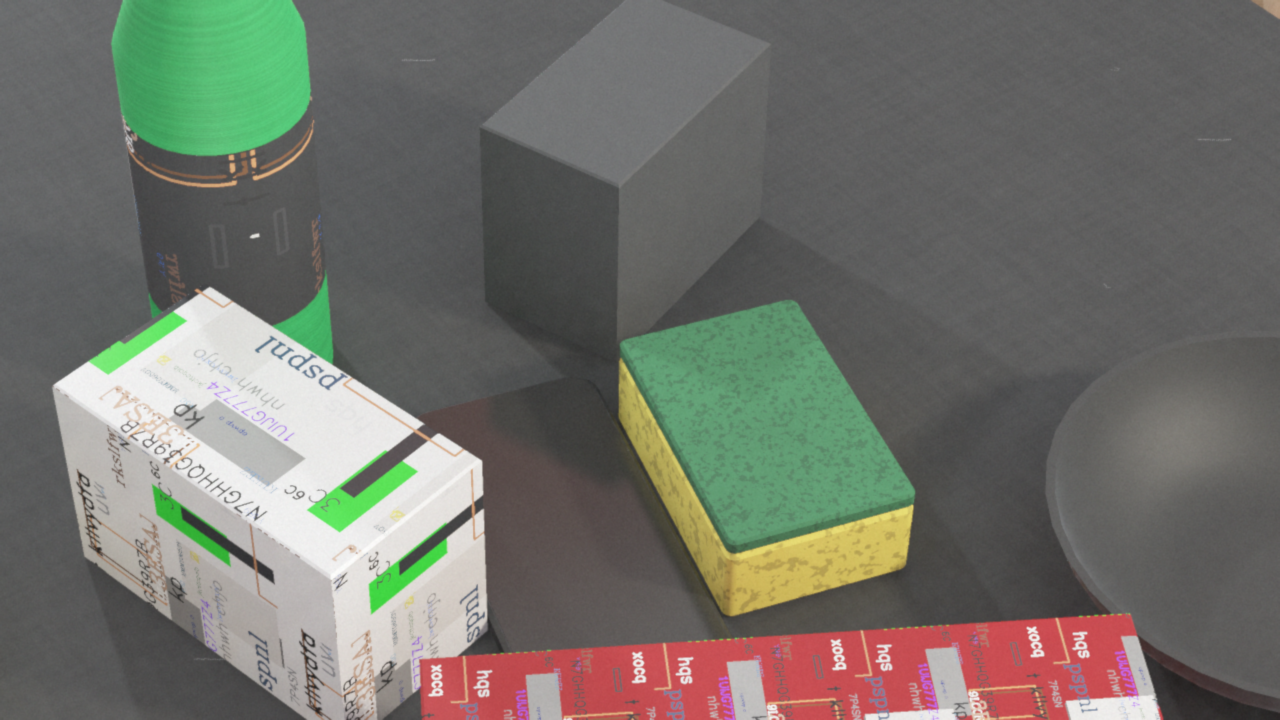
Prompt: Where along the depth axis is the box seen at (623, 173), counting from the camera (m)?
Response: The camera is 0.857 meters from the box seen at (623, 173).

Prompt: What's the z-distance of the sponge seen at (763, 456) from the camera (m)?
Response: The camera is 0.825 meters from the sponge seen at (763, 456).

Prompt: Taking depth into account, what's the distance between the box seen at (623, 173) and the sponge seen at (763, 456) (m)?
Response: Around 0.107 meters, point to point.

Prompt: nearer the camera? point (115, 128) or point (1026, 641)
Response: Point (1026, 641) sits closer.

Prompt: From this vantage point, how far off is point (1009, 481) (m)?
Response: Roughly 0.869 meters from the viewpoint.

Prompt: Work out how far the phone seen at (573, 526) is from point (1161, 572). (Unit: m)
Response: Roughly 0.190 meters.

Prompt: please estimate depth for point (1161, 572)
(Unit: m)
Response: It's roughly 0.835 meters from the lens.

Prompt: Camera distance of point (1099, 188) (m)?
Response: I'd estimate 0.982 meters.

